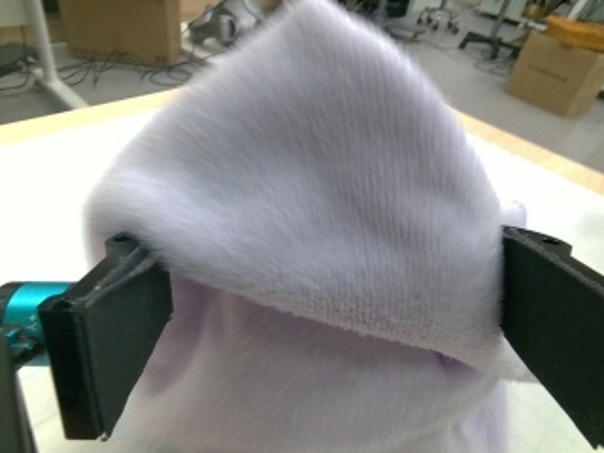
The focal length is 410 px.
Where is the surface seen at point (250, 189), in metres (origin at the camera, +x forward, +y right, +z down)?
(0.087, -0.011, -0.008)

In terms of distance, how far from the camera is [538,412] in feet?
0.673

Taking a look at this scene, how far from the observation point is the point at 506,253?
3.68 inches

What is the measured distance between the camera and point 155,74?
2.027m

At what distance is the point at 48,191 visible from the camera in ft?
0.901

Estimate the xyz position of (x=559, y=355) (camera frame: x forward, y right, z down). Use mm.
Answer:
(78, 48, 24)

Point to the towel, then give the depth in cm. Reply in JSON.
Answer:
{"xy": [314, 206], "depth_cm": 8.7}

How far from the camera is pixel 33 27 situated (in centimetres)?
153.0

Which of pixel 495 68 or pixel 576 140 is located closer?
pixel 576 140

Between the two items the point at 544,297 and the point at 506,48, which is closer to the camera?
the point at 544,297

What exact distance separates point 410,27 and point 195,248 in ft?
12.849

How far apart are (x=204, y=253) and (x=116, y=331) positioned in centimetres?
2.2

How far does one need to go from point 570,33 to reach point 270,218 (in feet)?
9.093

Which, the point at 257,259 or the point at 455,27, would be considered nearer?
the point at 257,259

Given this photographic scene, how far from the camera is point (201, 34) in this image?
234.2 centimetres

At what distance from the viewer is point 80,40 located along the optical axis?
1.989 meters

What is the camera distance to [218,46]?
2331 mm

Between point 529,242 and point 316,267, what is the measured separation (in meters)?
0.046
